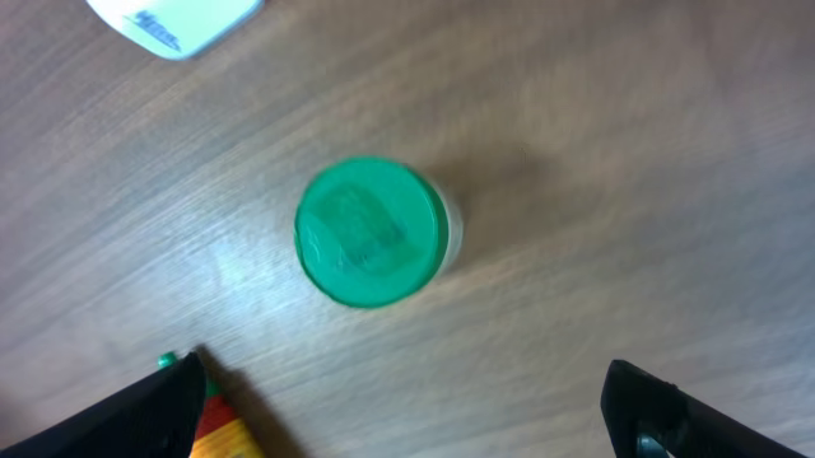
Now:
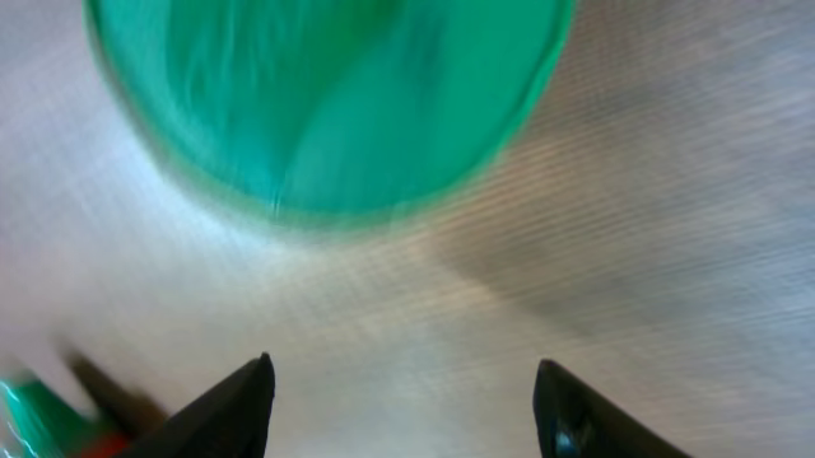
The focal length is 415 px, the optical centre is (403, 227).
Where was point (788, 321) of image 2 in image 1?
[646, 285]
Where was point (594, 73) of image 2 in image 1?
[508, 153]
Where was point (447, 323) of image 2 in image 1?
[444, 305]
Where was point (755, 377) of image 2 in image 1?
[638, 325]
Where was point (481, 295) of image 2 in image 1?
[463, 284]
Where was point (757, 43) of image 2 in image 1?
[586, 134]
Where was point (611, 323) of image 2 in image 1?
[543, 296]
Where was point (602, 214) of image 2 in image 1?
[526, 228]
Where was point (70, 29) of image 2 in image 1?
[236, 151]
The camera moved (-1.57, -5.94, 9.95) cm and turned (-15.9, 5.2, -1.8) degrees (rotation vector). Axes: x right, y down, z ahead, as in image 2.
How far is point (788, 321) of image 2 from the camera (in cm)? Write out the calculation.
In image 1: (646, 285)
Lens distortion: small
Corrected for the turn = (646, 285) rotated by (15.9, -5.2, 1.8) degrees = (597, 176)
Parallax in x = 597 − 788 = -191 px
Pixels from centre = 597 − 403 = 194 px
Depth = (focal length × move right − pixels from centre × move ahead) / parallax = (415 × (-1.57) − 194 × 9.95) / (-191) = (-651.55 − 1930.3) / (-191) = -2581.85 / (-191) = 13.5 cm
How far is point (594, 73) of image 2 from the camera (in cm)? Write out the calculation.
In image 1: (508, 153)
Lens distortion: small
Corrected for the turn = (508, 153) rotated by (15.9, -5.2, 1.8) degrees = (481, 31)
Parallax in x = 481 − 594 = -113 px
Pixels from centre = 481 − 403 = 78 px
Depth = (focal length × move right − pixels from centre × move ahead) / parallax = (415 × (-1.57) − 78 × 9.95) / (-113) = (-651.55 − 776.1) / (-113) = -1427.65 / (-113) = 12.6 cm
